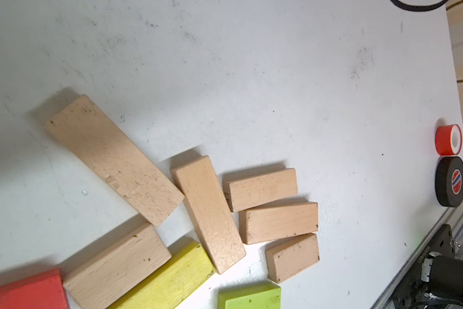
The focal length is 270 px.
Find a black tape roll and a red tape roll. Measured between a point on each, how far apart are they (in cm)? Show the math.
Black tape roll: at (450, 186), depth ≈ 47.3 cm
Red tape roll: at (448, 139), depth ≈ 46.2 cm
Offset in the image plane ≈ 7.7 cm
Depth offset = 47.3 - 46.2 = 1.1 cm
Distance = sqrt(offset in the image plane^2 + depth offset^2) = sqrt(7.7^2 + 1.1^2) = 7.8 cm
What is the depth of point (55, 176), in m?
0.170
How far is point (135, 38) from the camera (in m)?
0.194
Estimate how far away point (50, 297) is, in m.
0.158
